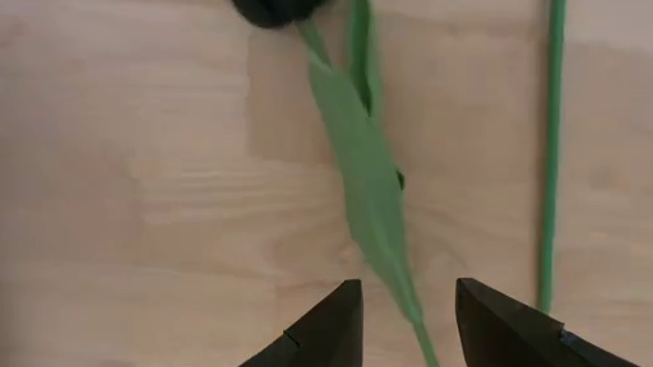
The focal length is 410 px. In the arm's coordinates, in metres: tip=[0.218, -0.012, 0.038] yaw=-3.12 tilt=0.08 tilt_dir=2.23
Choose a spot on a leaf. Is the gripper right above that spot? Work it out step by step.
Leaf: at (371, 198)
Spot straight below the gripper: (390, 231)
Error right in the image ~ -0.007 m
Error up in the image ~ 0.013 m
Image right, in the arm's axes = (cos(yaw), sin(yaw)) = (cos(-3.12), sin(-3.12)) = (-1.000, -0.022)
Image up, in the arm's axes = (-sin(yaw), cos(yaw)) = (0.022, -1.000)
Move = error right * image right + error up * image up = -0.007 * (-1.000, -0.022) + 0.013 * (0.022, -1.000) = (0.007, -0.013) m
Goal = tip + move = (0.218, -0.012) + (0.007, -0.013) = (0.225, -0.025) m
Length of the move = sqrt(0.007**2 + (-0.013)**2) = 0.015 m
Lined up (within 0.02 m)? 0.015 < 0.02, so yes
